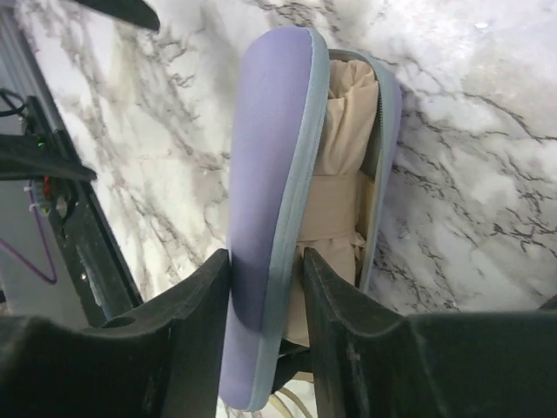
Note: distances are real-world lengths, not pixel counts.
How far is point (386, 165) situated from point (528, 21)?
7.9cm

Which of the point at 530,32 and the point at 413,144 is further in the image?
the point at 413,144

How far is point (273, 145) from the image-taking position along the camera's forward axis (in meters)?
0.123

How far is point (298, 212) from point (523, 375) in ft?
0.314

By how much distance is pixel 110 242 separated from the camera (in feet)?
1.366

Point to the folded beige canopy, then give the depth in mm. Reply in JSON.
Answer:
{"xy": [344, 174], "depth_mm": 147}

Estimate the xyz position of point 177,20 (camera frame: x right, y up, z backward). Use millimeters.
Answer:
(-84, 155, -277)

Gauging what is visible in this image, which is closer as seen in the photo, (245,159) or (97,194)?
(245,159)

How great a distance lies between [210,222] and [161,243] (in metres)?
0.079

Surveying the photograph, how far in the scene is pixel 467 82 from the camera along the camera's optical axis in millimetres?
153

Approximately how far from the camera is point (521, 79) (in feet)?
0.460

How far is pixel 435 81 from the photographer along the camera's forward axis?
0.528 ft

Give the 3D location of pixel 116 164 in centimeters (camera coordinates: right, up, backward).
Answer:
(-17.9, 5.1, -36.9)

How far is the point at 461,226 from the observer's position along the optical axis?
161 mm

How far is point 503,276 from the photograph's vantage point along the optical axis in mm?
152

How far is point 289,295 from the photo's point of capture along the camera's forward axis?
0.132 m

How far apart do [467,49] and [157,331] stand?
167 mm

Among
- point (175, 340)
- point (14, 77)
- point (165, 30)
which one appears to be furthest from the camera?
point (14, 77)
